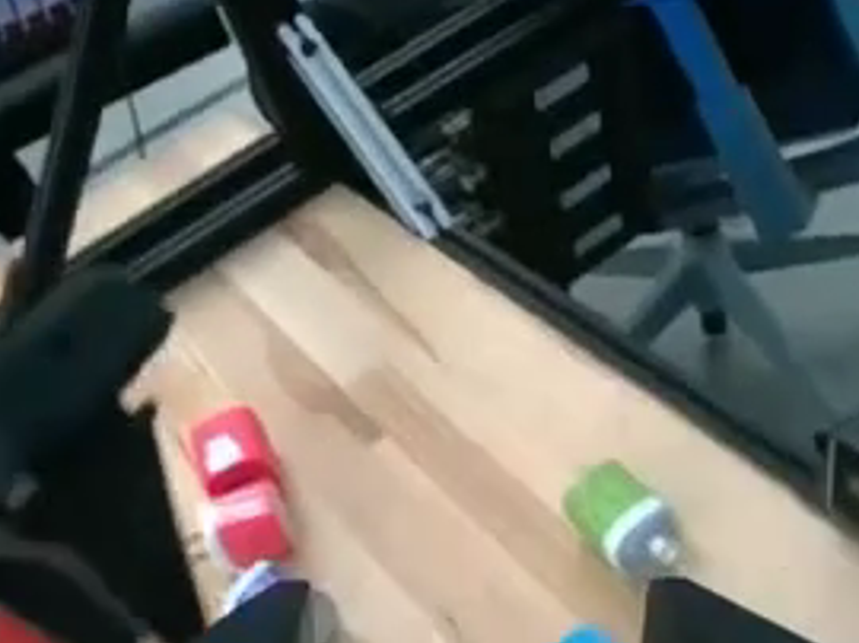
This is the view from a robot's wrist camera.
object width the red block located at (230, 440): 3.7 cm
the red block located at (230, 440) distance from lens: 48.1 cm
